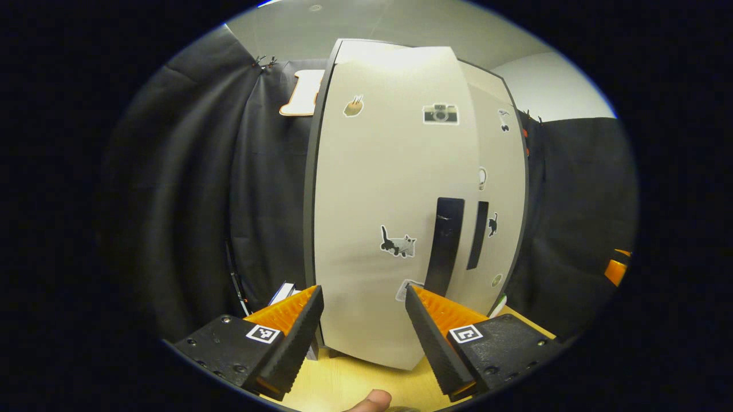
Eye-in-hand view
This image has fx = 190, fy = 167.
The photo places the point at (339,81) at a depth of 0.272 m.
From the camera's viewpoint, the farther of the point at (362,175) and the point at (225,284) is the point at (225,284).
Ranking the point at (446,313) and the point at (308,301) by depth, the farther comes out as the point at (308,301).
The vector from the point at (362,175) to the point at (308,301) has a length of 0.221 m.
The z-distance from the camera to the point at (220,199) is 0.507 m.
